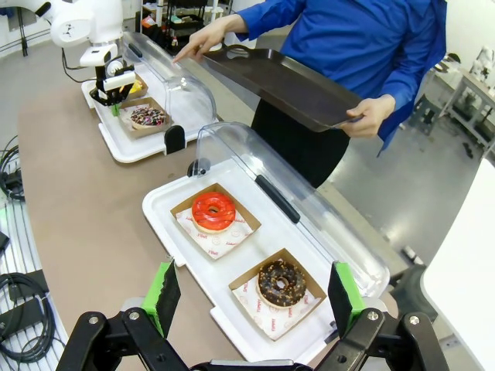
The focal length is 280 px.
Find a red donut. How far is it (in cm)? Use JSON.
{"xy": [213, 210], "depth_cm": 56.9}
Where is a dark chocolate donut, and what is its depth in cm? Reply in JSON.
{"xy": [275, 272], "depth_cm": 50.6}
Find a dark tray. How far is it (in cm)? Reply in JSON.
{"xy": [313, 100], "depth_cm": 60.9}
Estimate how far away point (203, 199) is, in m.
0.574
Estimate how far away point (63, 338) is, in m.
0.479
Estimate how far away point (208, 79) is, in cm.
260.5
